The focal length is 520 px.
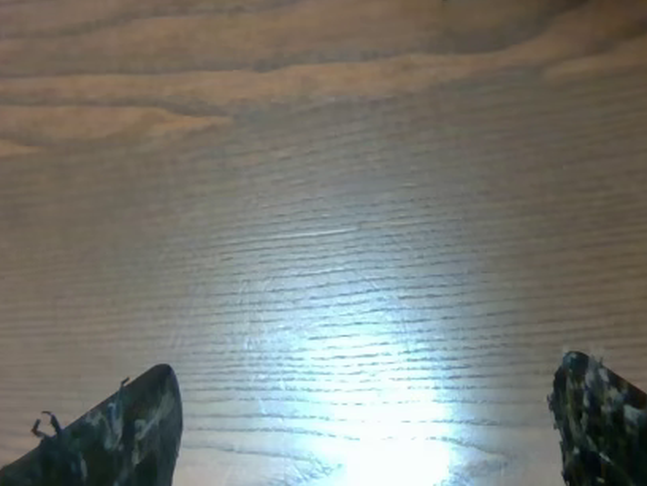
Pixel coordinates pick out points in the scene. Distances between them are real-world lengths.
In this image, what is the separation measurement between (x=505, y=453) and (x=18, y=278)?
26.9cm

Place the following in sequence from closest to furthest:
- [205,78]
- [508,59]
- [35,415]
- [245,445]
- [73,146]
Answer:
[508,59] → [205,78] → [73,146] → [245,445] → [35,415]

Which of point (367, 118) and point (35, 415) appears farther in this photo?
point (35, 415)

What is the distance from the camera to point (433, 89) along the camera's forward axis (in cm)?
21.7

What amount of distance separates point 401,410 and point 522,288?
0.280 feet

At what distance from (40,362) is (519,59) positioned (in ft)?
0.960

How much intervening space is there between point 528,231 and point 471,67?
0.246 ft

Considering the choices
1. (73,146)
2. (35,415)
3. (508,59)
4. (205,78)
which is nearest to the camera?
(508,59)

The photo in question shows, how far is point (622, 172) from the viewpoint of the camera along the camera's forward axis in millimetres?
208

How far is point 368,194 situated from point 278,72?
68mm

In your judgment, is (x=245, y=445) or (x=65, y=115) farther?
(x=245, y=445)

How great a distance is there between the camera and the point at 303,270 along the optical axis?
0.250 metres

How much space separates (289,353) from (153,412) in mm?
174

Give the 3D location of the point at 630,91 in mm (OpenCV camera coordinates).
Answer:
(125, -62, 200)

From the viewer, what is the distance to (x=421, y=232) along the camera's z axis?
23.3 cm

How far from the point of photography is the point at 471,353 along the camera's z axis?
24.1 cm

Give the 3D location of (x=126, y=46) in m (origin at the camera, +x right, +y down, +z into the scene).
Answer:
(-0.092, -0.091, 0.242)

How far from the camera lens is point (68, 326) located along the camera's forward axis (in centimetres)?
28.7

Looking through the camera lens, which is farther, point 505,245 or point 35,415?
point 35,415

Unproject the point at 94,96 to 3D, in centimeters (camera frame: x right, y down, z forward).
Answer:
(-11.0, -7.1, 25.1)

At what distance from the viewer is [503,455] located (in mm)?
251

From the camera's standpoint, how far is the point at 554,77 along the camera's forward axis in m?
0.205

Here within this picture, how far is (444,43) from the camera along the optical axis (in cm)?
21.1
